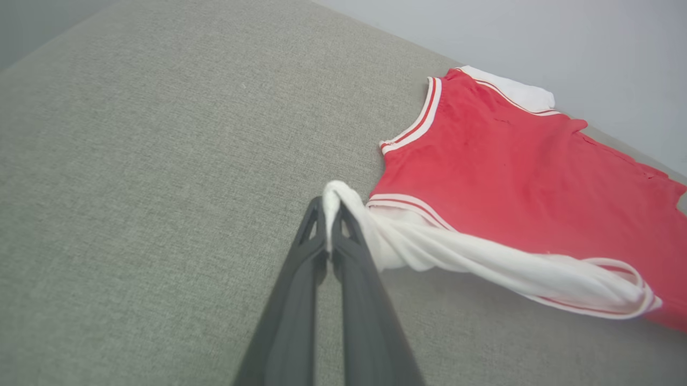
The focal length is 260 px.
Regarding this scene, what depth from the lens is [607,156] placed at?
331 mm

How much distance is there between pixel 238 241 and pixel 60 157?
137 mm

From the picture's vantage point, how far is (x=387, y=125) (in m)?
0.259

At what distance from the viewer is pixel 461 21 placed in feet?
1.713

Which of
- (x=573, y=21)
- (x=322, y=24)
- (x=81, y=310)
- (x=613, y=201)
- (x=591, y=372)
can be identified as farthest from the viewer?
(x=573, y=21)

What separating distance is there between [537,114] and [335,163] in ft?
0.907

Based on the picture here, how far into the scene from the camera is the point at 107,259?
0.485 ft

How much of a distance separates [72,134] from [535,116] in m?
0.453

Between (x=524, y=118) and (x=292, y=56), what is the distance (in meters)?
0.280

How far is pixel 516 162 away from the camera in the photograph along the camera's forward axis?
269 millimetres

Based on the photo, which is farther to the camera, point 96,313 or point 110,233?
point 110,233

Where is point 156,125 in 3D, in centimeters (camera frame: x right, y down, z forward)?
(-14.4, -4.5, 20.1)

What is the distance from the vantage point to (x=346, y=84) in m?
0.282

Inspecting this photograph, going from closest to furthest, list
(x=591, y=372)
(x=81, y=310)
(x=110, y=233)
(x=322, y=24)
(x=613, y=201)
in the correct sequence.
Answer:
(x=81, y=310), (x=110, y=233), (x=591, y=372), (x=613, y=201), (x=322, y=24)

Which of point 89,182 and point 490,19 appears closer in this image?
point 89,182

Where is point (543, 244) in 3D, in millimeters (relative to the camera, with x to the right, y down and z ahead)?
(178, 53, 226)

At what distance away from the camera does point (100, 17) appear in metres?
0.265

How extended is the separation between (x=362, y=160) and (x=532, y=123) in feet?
0.754

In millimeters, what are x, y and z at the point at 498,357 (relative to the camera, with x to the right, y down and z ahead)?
(109, 121, 177)

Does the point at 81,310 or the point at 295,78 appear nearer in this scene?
the point at 81,310

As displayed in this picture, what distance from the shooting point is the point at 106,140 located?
185 millimetres

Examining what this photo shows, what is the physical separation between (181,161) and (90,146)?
0.063 meters

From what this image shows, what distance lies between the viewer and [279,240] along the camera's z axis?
0.176 meters
